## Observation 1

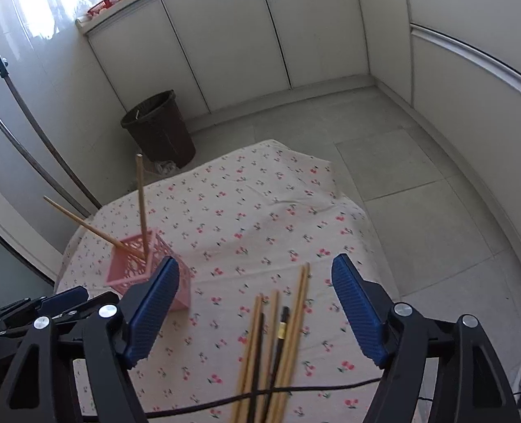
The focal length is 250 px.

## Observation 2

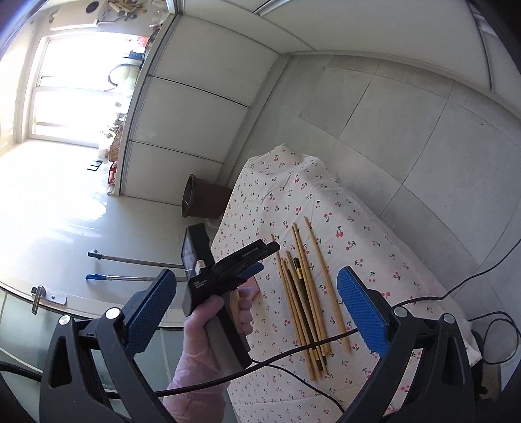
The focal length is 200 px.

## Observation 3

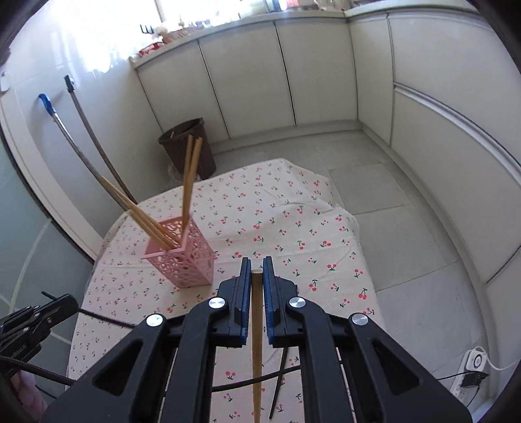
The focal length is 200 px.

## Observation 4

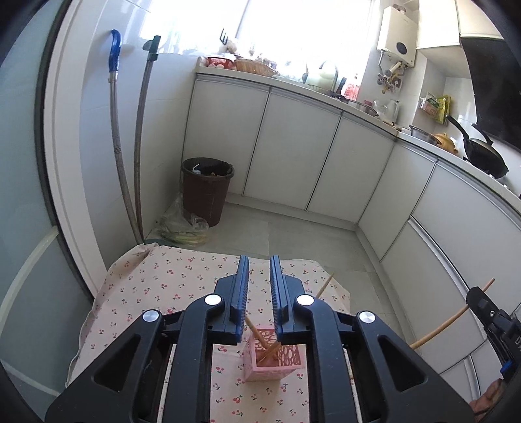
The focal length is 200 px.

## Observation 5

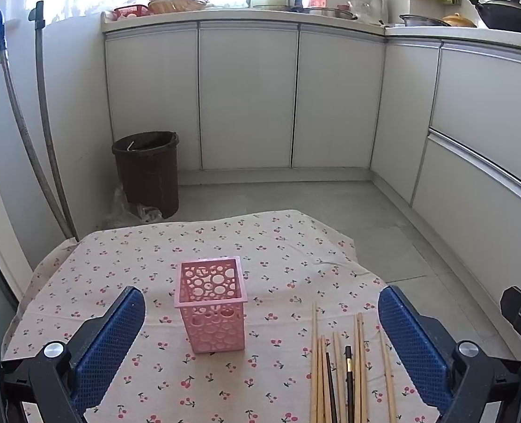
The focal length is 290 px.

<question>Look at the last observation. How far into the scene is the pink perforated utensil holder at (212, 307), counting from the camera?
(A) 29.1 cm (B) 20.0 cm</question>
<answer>(A) 29.1 cm</answer>
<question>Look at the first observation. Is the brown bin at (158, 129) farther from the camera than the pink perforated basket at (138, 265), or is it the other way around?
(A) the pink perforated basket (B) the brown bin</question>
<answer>(B) the brown bin</answer>
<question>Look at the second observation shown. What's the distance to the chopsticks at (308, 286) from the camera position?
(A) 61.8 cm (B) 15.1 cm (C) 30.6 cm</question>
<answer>(C) 30.6 cm</answer>
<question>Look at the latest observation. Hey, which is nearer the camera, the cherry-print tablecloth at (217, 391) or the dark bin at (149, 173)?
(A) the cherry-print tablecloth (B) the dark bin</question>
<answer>(A) the cherry-print tablecloth</answer>
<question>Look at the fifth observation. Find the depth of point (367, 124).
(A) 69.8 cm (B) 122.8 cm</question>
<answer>(B) 122.8 cm</answer>
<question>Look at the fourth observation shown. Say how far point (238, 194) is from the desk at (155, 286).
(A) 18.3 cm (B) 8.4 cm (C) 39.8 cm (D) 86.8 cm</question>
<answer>(D) 86.8 cm</answer>
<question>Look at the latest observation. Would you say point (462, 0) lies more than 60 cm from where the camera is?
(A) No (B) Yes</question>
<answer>(B) Yes</answer>
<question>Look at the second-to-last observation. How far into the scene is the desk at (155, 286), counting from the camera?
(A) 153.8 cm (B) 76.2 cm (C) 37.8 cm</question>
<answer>(C) 37.8 cm</answer>
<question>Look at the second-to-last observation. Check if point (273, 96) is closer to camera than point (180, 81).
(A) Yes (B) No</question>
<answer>(B) No</answer>
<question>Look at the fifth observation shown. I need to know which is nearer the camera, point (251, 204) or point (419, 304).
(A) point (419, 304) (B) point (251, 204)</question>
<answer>(A) point (419, 304)</answer>
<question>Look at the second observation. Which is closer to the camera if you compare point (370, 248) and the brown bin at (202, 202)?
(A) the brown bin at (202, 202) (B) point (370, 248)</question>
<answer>(B) point (370, 248)</answer>
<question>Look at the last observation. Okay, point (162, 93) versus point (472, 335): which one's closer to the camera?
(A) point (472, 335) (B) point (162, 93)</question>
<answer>(A) point (472, 335)</answer>
